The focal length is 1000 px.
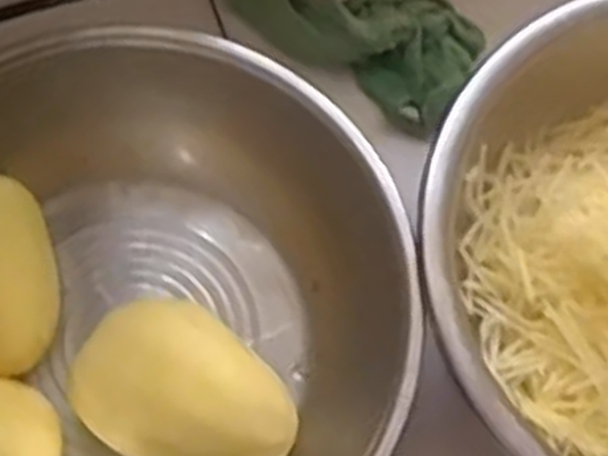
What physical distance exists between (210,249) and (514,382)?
0.566 feet

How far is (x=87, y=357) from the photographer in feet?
1.511

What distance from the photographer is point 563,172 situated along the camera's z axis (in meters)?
0.521

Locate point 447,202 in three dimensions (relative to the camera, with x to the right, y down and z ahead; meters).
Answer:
(0.065, -0.011, 0.455)

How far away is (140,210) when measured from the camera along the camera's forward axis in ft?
1.785

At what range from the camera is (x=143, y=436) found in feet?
1.475

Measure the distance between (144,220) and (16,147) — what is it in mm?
77

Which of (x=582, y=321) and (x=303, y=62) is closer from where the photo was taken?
(x=582, y=321)

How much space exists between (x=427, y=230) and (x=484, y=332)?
8.4 centimetres

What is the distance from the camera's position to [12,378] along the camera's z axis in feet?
1.582

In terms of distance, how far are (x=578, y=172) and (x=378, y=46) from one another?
0.125 m

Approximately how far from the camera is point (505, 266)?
51.0 centimetres

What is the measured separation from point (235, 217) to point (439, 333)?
0.148 metres

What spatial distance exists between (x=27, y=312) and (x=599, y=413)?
0.915 feet

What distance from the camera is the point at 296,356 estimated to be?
517mm

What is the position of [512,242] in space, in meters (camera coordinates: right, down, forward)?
(0.105, 0.007, 0.506)

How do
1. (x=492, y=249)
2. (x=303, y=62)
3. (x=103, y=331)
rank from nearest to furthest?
(x=103, y=331) < (x=492, y=249) < (x=303, y=62)

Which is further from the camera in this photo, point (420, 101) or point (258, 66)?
point (420, 101)

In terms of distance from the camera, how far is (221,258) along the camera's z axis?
1.760 feet

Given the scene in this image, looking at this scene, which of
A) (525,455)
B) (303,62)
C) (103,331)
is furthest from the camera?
(303,62)

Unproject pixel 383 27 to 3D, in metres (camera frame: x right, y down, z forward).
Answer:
(0.043, -0.109, 0.545)

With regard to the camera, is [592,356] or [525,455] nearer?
[525,455]

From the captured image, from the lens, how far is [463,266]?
1.683ft
